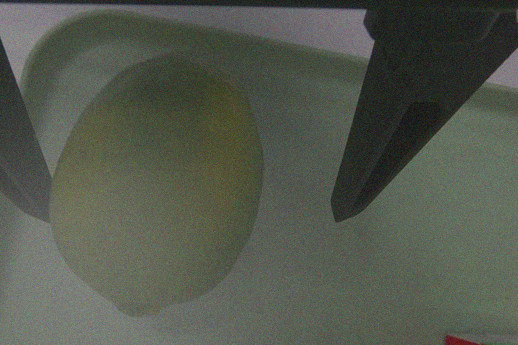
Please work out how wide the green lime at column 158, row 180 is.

5.8 centimetres.

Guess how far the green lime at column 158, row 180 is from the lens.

8.7 centimetres.

